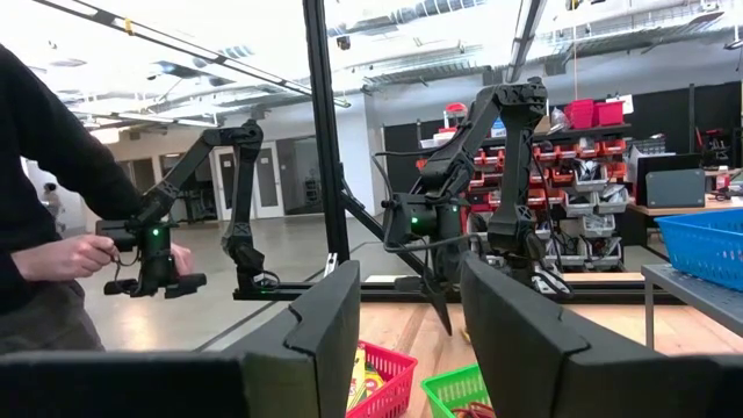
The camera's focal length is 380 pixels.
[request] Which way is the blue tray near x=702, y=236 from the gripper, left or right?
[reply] right
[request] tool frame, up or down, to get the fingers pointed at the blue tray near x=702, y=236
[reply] down
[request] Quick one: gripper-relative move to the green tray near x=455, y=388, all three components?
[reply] right: 7.5 cm, down: 25.5 cm, forward: 20.6 cm
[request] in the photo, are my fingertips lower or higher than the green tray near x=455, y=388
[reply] higher
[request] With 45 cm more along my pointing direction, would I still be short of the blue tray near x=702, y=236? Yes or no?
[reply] no
